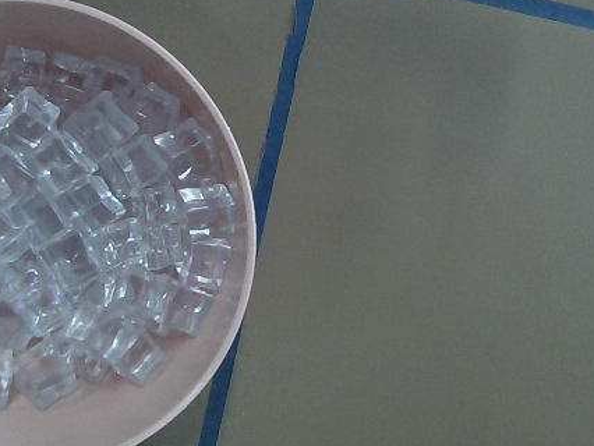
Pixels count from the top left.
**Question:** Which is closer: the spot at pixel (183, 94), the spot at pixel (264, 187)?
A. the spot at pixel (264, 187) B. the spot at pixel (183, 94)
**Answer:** B

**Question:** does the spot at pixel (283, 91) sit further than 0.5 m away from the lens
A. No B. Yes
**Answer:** A

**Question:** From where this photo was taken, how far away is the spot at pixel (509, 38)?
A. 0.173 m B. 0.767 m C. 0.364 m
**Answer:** C

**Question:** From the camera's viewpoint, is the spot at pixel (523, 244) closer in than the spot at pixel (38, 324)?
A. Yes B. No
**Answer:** B

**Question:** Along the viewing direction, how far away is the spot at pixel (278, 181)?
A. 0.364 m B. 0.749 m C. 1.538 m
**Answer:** A

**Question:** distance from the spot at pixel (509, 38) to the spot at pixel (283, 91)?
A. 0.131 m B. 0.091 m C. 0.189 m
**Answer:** A

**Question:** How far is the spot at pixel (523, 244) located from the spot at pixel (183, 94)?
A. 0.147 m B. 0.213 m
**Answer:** B

